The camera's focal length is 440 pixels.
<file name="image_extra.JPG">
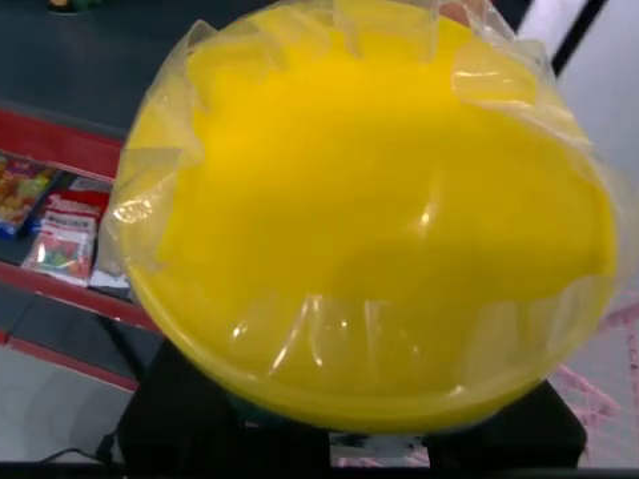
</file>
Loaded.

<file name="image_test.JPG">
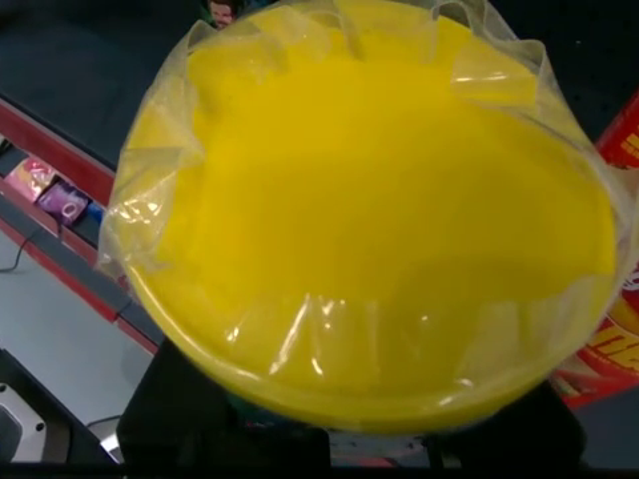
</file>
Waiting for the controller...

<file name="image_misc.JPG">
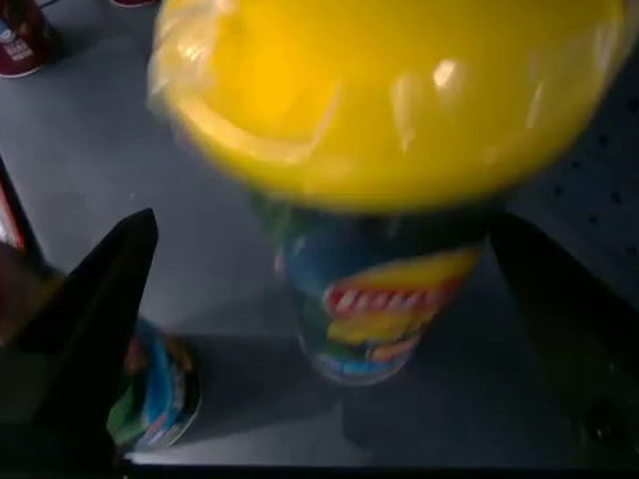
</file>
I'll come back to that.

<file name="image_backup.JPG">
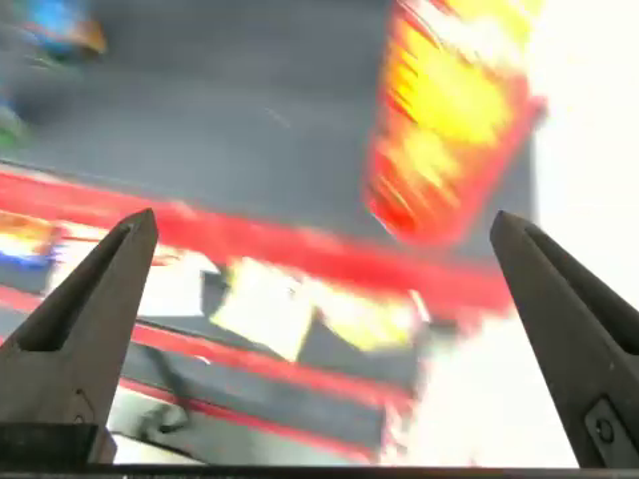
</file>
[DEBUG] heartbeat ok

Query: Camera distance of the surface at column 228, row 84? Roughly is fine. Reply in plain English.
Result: It's roughly 0.38 metres from the lens.
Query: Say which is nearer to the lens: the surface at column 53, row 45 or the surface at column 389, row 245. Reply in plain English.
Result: The surface at column 389, row 245, it seems.
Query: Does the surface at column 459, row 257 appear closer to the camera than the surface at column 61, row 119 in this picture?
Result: Yes.
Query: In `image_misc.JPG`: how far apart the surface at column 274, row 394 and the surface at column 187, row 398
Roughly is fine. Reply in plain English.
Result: I get 0.05 metres.
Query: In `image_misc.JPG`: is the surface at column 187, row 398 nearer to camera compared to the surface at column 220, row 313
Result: Yes.
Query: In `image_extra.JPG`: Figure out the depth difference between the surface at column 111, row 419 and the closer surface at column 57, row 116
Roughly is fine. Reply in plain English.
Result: Estimated 0.69 metres.
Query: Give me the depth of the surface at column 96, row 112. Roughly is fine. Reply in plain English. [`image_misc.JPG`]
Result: The camera is 0.33 metres from the surface at column 96, row 112.
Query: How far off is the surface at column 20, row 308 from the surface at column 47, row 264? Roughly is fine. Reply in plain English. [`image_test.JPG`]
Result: Around 0.16 metres, point to point.
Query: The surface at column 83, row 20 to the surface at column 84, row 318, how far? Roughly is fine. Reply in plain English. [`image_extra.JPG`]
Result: Straight line: 0.85 metres.
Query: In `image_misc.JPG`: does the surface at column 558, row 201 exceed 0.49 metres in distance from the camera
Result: No.
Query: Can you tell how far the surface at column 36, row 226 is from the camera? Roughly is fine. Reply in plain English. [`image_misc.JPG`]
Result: That's 0.29 metres.
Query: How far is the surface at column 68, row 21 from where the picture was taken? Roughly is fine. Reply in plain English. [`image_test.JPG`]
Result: 0.54 metres.
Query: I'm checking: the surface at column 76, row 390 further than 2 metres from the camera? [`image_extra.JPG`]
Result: No.
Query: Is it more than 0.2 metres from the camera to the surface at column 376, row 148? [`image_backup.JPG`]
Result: Yes.
